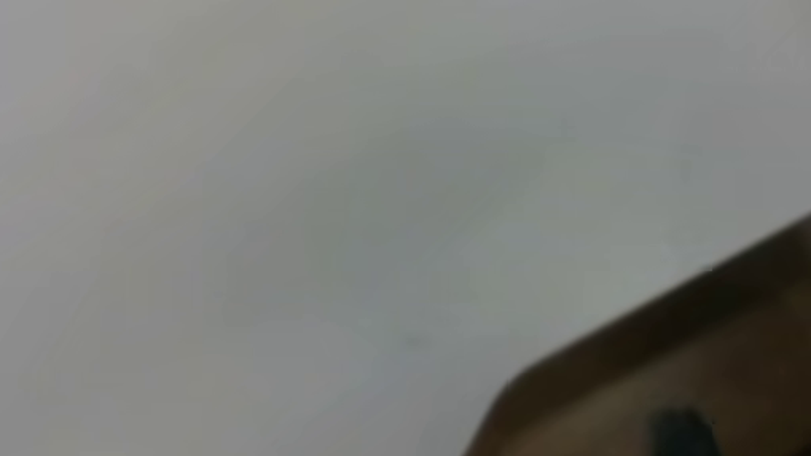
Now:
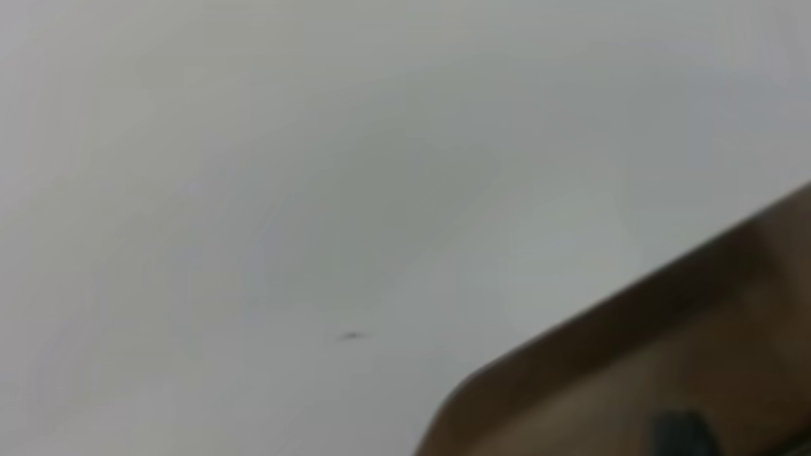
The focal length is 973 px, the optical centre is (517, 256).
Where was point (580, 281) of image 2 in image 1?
[625, 282]
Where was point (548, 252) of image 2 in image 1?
[594, 253]
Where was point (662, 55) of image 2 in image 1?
[708, 60]
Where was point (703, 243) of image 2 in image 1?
[747, 246]
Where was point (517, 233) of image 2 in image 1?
[563, 234]
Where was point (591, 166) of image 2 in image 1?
[637, 169]
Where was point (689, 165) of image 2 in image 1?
[734, 168]
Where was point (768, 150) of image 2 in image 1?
out of view
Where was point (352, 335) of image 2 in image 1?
[403, 331]
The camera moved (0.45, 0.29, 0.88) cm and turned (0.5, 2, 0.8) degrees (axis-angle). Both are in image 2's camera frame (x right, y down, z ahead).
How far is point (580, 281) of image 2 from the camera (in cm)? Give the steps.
Same point in image 1: (625, 282)
Lens distortion: small
Corrected for the turn = (625, 282) rotated by (-0.5, -2, -0.8) degrees = (591, 289)
Parallax in x = 591 - 580 = 11 px
Pixels from centre = 591 - 517 = 74 px
Depth = (focal length × move right - pixels from centre × move ahead) / parallax = (973 × 0.45 - 74 × 0.88) / 11 = (437.85 - 65.12) / 11 = 372.73 / 11 = 33.9 cm
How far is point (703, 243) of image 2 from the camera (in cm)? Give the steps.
Same point in image 1: (747, 246)
Lens distortion: small
Corrected for the turn = (747, 246) rotated by (-0.5, -2, -0.8) degrees = (711, 252)
Parallax in y = 252 - 243 = 9 px, too small to triangulate
Depth by eye ≈ 35.1 cm
